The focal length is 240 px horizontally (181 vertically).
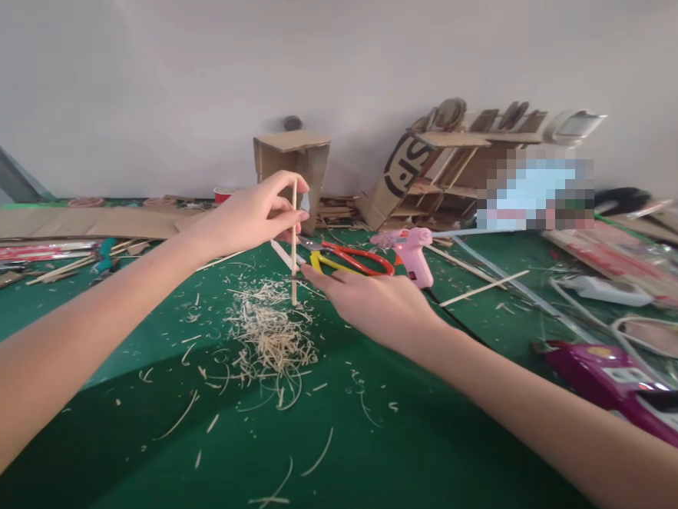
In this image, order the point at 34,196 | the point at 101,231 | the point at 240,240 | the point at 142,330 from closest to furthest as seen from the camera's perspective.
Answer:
the point at 240,240
the point at 142,330
the point at 101,231
the point at 34,196

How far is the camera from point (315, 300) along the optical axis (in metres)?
0.315

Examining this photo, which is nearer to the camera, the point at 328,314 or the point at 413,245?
the point at 328,314

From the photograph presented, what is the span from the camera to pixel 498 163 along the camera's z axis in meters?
0.586

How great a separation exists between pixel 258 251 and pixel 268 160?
18.1cm

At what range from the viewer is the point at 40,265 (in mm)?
255

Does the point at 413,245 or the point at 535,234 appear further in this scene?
the point at 535,234

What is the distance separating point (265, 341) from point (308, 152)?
0.335m

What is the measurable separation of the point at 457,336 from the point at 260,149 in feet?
1.183

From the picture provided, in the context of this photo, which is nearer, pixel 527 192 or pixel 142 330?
pixel 142 330

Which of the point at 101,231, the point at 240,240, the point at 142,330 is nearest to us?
the point at 240,240

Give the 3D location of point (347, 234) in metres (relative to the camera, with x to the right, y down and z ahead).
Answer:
(0.010, -0.051, 0.487)

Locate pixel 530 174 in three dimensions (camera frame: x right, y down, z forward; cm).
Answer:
(33.1, -19.3, 56.3)

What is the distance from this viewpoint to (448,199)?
53.9 centimetres

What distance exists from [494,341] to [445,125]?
1.219 feet

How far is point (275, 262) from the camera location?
366mm

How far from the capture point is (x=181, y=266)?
0.524 feet

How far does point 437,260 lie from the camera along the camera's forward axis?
1.483ft

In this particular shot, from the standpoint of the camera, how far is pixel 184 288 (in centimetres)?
28.5

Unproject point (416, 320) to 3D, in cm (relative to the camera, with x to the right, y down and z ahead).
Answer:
(6.1, 7.4, 22.8)

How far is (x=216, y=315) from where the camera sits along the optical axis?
25.9cm

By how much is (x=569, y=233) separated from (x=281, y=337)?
59.0cm

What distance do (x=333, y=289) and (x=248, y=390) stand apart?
0.145 m
